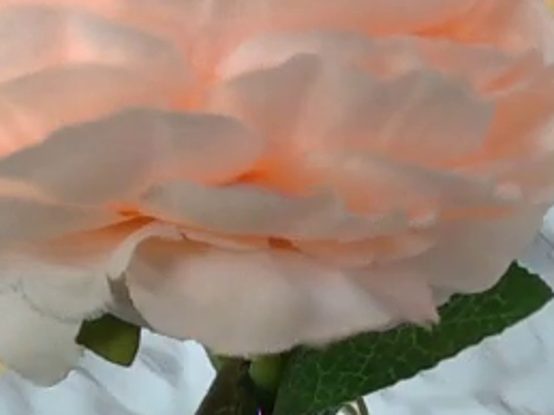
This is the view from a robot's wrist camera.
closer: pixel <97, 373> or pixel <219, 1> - Pixel <219, 1>
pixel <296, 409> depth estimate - 4 inches
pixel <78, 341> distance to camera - 4 inches
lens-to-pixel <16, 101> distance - 3 inches
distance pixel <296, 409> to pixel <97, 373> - 14 inches
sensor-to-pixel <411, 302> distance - 4 inches
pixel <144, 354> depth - 18 inches
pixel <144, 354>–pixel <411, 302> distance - 15 inches
